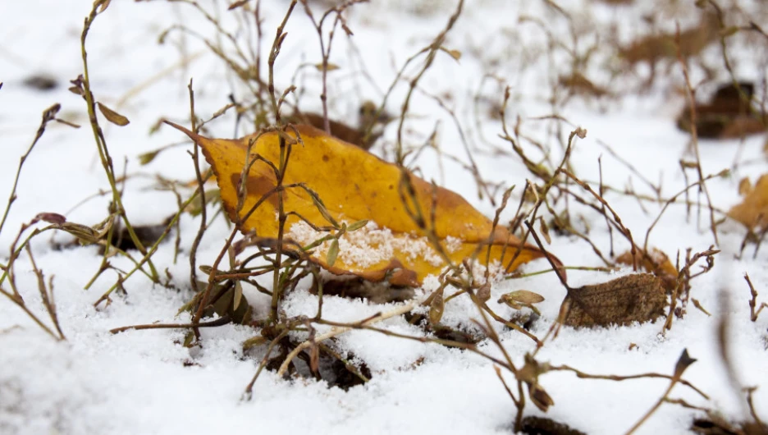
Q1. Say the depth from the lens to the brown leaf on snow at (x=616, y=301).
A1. about 14.2 centimeters

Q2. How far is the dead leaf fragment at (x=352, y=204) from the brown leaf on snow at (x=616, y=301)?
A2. about 5.6 centimeters

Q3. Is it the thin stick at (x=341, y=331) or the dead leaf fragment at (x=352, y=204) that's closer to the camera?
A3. the thin stick

